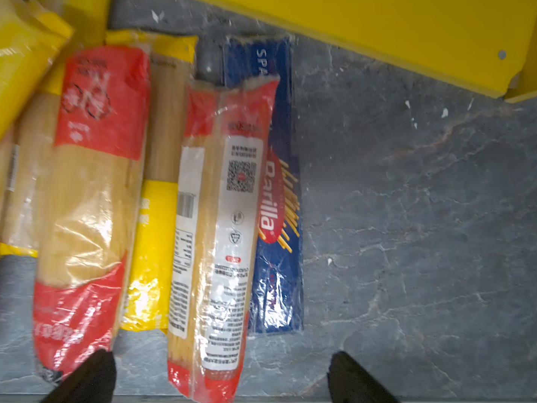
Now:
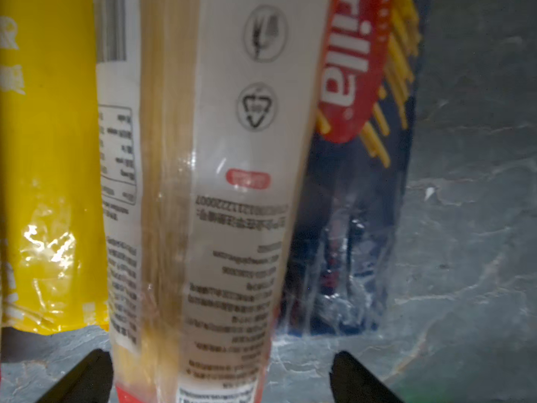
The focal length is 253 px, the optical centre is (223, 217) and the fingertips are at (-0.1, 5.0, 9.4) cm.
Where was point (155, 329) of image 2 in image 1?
[194, 321]
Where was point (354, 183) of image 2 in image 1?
[277, 259]
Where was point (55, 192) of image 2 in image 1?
[153, 261]
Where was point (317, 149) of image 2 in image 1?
[261, 245]
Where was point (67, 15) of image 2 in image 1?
[167, 197]
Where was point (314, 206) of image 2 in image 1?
[261, 268]
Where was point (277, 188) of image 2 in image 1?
[243, 262]
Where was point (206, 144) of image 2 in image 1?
[218, 247]
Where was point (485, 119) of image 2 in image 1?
[351, 225]
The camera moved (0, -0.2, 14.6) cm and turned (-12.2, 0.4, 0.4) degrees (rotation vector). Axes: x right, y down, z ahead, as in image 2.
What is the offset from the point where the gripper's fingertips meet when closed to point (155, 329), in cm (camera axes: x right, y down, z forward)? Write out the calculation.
In image 1: (194, 321)
Lens distortion: small, but non-square pixels can throw off triangulation
Depth by eye ≈ 9.9 cm
Right of the camera ≈ -2.6 cm
Down from the camera ≈ 4.1 cm
Offset = (right, down, depth) − fingertips = (-2.6, 4.1, 9.9) − (-0.1, 5.0, 9.4) = (-2.5, -0.9, 0.5) cm
Would closing now pinch that exact spot? maybe
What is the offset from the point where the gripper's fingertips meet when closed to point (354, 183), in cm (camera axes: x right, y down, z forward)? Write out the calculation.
In image 1: (277, 259)
Lens distortion: small
Corrected for the turn = (277, 259) rotated by (12.2, -0.4, -0.4) degrees = (275, 204)
Parallax in x = 275 − 354 = -79 px
Pixels from centre = 275 − 223 = 52 px
Depth = (focal length × move right − pixels from centre × move ahead) ÷ parallax = (253 × 0 − 52 × 14.6) ÷ (-79) = (0 − 759.2) ÷ (-79) = -759.2 ÷ (-79) = 9.6 cm
Right of the camera = (x − centre x) × depth ÷ focal length = (354 − 223) × 9.6 ÷ 253 = 5.0 cm
Down from the camera = (y − centre y) × depth ÷ focal length = (183 − 217) × 9.6 ÷ 253 = -1.3 cm
Offset = (right, down, depth) − fingertips = (5.0, -1.3, 9.6) − (-0.1, 5.0, 9.4) = (5.1, -6.3, 0.2) cm
Would closing now pinch that exact spot? no
